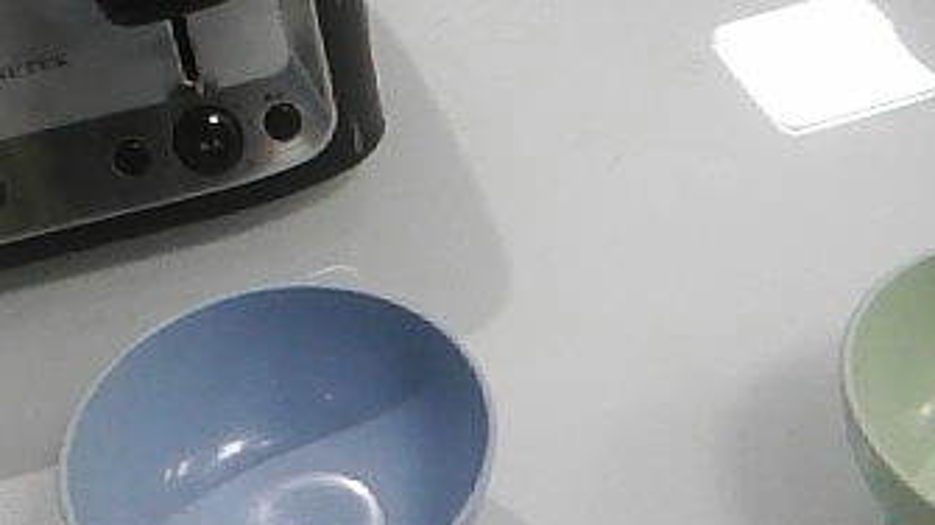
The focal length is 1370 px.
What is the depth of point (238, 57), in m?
0.520
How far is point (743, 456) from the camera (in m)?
0.476
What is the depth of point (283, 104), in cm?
53.6
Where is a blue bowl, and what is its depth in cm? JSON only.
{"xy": [280, 459], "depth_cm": 47.7}
